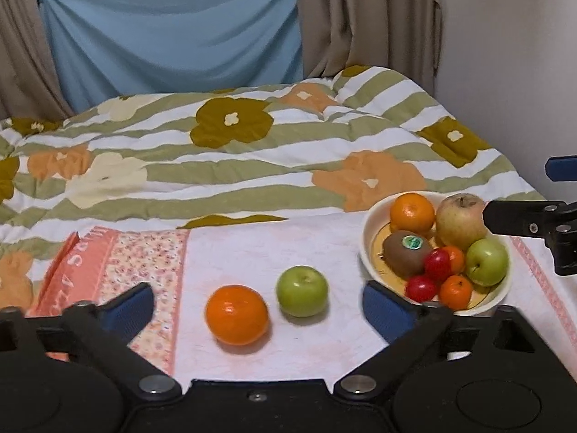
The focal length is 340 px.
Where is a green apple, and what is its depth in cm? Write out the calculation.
Location: (302, 287)
Opposite edges: (276, 291), (328, 291)
Size in the image = 328 − 276 = 52 px
True size ≈ 5.1 cm
Depth = focal length × true size ÷ size in the image = 340 × 5.1 ÷ 52 = 33.3 cm
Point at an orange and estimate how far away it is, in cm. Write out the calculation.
Location: (236, 315)
Opposite edges: (205, 318), (268, 312)
Size in the image = √((268 − 205)² + (318 − 312)²) = 63 px
True size ≈ 6.0 cm
Depth = focal length × true size ÷ size in the image = 340 × 6.0 ÷ 63 = 32.4 cm
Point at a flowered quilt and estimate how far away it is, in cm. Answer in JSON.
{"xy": [353, 139], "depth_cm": 91.3}
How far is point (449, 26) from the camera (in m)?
1.128
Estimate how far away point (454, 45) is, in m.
1.147
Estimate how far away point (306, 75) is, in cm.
140.7
